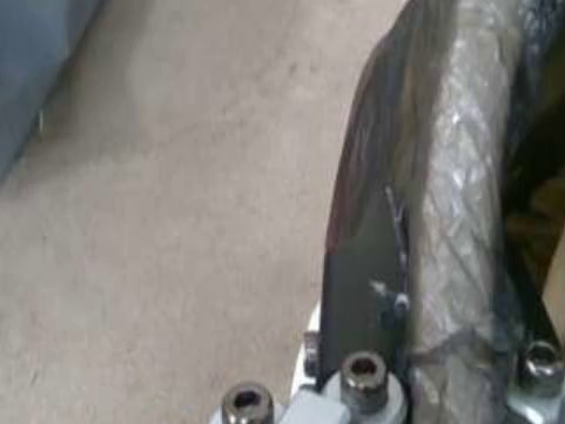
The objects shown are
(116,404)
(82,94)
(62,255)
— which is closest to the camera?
(116,404)

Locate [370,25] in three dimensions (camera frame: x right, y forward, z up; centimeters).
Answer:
(12.2, 77.7, 19.0)

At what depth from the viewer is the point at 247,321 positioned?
1.876ft

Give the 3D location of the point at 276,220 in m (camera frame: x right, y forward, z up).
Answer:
(-0.005, 0.629, -0.008)

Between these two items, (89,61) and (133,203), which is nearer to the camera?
(133,203)

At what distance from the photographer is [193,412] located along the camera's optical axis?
1.734 feet

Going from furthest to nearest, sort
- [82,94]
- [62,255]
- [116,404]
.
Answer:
[82,94] → [62,255] → [116,404]

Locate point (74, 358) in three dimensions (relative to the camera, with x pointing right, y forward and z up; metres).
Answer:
(-0.197, 0.563, -0.106)

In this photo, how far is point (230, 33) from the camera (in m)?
0.784

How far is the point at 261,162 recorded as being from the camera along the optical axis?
0.670 m

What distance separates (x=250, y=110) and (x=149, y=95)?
5.06 inches

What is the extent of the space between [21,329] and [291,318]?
0.265m

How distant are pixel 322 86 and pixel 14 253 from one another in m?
0.377

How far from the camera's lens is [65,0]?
1.965ft

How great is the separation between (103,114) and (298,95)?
0.238 m

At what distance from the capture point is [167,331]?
1.874 feet

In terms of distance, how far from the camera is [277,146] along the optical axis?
68.1cm

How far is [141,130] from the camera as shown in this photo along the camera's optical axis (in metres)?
0.704

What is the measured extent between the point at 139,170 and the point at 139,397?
21.3cm

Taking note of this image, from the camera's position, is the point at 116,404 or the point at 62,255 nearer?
the point at 116,404

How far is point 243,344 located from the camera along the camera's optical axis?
0.559m

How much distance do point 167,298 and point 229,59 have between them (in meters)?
0.277

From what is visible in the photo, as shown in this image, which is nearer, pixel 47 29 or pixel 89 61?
pixel 47 29
